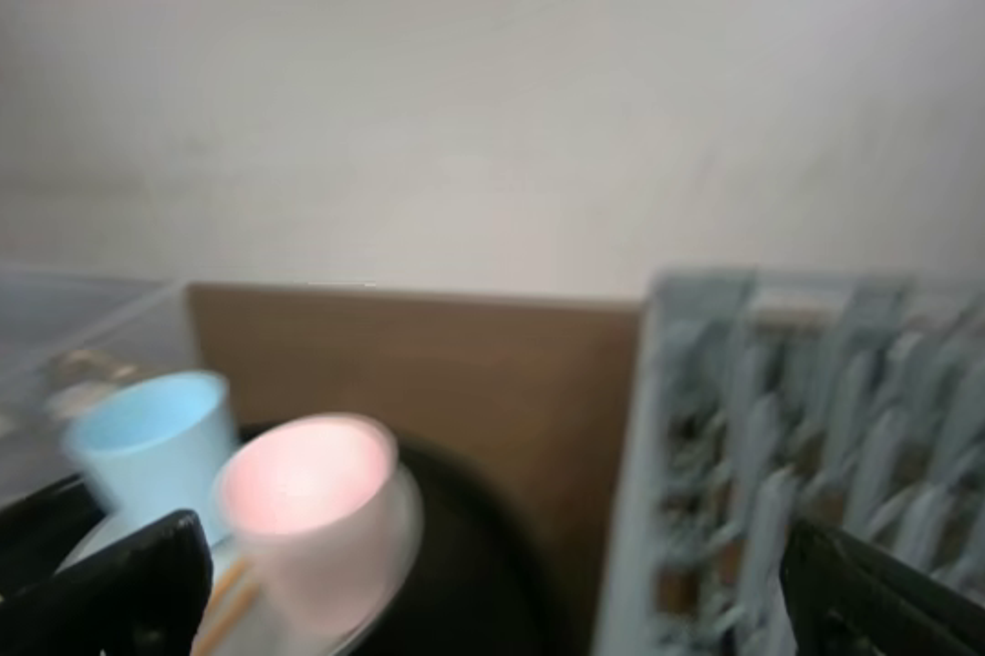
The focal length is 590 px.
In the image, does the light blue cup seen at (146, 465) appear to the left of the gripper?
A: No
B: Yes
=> B
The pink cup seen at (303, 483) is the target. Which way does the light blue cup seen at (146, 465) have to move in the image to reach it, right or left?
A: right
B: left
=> A
